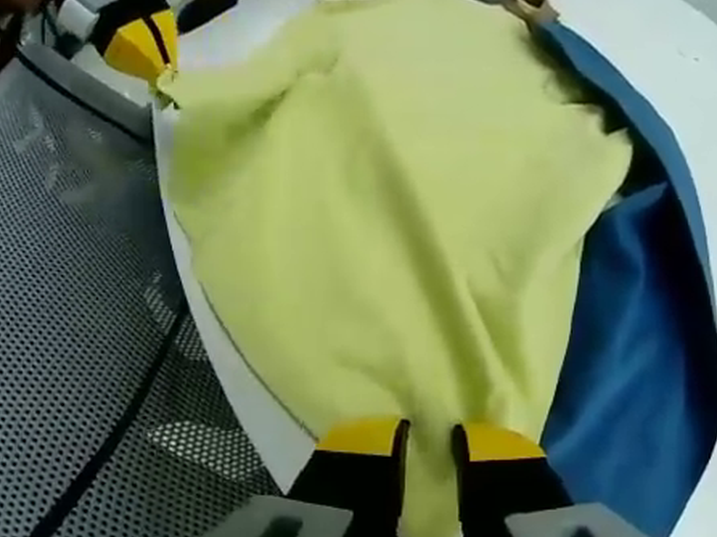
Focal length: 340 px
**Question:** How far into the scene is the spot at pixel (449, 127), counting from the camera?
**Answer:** about 17.3 cm

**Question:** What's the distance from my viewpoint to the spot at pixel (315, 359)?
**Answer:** about 13.4 cm

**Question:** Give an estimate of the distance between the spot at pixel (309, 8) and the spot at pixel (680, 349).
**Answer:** about 42.6 cm

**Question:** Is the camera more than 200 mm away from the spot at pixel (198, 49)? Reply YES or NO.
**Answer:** YES

